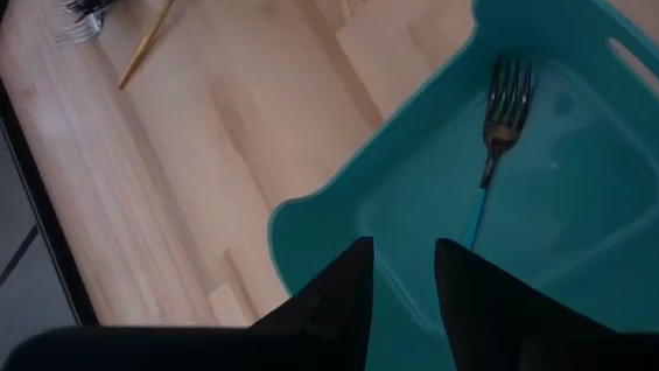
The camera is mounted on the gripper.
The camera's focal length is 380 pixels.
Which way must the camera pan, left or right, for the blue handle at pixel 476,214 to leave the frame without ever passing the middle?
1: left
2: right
1
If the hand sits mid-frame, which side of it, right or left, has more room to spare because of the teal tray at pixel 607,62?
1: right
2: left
2
